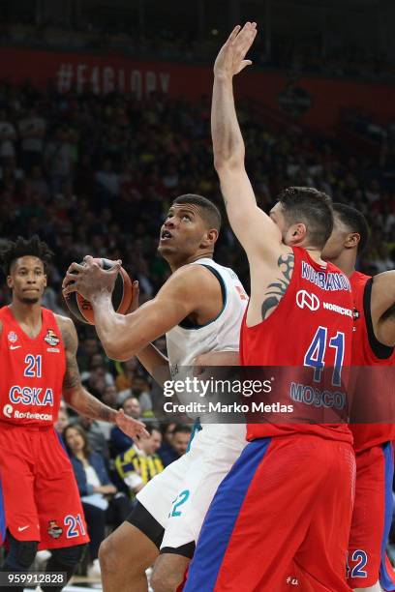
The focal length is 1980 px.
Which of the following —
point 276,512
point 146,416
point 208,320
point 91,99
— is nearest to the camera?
point 276,512

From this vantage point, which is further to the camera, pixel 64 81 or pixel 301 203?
pixel 64 81

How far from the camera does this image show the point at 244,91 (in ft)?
147

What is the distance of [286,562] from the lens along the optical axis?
7.02 meters

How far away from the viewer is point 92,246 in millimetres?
27842

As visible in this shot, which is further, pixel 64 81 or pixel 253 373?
pixel 64 81

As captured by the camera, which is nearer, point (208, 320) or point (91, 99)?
point (208, 320)

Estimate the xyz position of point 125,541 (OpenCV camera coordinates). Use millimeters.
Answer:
(-318, 1081, 8703)

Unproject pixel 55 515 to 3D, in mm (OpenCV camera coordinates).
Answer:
(-864, 1336, 12039)

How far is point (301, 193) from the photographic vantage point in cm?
788

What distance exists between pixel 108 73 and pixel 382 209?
254 inches

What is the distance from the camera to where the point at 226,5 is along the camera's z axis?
46632 mm

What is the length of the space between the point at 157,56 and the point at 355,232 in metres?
32.8

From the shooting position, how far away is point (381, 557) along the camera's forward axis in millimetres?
8975

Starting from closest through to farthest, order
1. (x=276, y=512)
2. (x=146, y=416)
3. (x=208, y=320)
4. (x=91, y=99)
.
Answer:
(x=276, y=512), (x=208, y=320), (x=146, y=416), (x=91, y=99)

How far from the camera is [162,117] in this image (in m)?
38.6

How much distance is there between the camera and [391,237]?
36.5m

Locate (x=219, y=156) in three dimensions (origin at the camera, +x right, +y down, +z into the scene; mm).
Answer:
(85, -544, 7688)

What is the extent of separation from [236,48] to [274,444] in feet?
5.62

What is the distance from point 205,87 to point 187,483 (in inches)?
1386

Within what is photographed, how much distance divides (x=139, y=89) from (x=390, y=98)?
8541 millimetres

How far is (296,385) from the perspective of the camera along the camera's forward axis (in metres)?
7.36

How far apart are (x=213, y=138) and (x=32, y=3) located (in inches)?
1335
